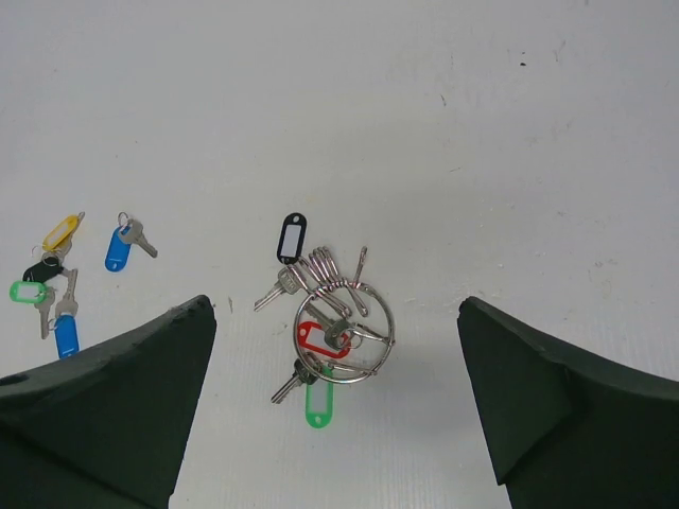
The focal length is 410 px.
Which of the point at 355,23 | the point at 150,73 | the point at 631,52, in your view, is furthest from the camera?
the point at 150,73

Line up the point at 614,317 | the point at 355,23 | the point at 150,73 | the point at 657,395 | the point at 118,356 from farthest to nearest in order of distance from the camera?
the point at 150,73, the point at 355,23, the point at 614,317, the point at 118,356, the point at 657,395

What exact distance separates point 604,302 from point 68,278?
19.28 inches

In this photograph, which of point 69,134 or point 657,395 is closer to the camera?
point 657,395

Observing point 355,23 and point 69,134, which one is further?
point 69,134

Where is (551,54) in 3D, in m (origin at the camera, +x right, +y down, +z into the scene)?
(0.183, -0.177, 0.356)

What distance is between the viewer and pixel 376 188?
366mm

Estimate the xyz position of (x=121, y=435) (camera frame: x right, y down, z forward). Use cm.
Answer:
(-4.6, 3.8, 8.6)

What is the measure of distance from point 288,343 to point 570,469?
290 mm

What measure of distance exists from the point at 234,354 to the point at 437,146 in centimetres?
25.5

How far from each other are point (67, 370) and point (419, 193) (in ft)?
1.017

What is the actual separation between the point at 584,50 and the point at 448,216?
187mm

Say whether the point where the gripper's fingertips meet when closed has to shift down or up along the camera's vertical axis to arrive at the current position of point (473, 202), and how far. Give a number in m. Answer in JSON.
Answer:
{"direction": "up", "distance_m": 0.064}

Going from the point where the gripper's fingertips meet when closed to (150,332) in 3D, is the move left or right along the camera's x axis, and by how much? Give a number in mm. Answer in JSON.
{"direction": "left", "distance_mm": 48}

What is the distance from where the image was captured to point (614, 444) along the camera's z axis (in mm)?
66

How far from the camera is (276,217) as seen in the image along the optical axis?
383 mm

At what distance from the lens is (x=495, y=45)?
1.216 ft

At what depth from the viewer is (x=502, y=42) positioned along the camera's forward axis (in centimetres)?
37.0

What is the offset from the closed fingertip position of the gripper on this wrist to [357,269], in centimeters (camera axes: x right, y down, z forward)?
(1.5, -0.7, 20.4)

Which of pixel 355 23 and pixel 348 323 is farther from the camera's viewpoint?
pixel 355 23

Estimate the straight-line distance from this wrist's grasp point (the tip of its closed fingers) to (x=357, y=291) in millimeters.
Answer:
201

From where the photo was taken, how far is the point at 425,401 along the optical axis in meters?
0.316

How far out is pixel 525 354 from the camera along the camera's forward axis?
97 mm

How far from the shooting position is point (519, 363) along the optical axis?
3.97 inches

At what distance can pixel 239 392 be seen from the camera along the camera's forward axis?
353 mm

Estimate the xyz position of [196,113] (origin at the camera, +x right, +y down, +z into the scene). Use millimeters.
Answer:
(-152, -151, 433)

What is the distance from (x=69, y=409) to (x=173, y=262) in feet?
1.144
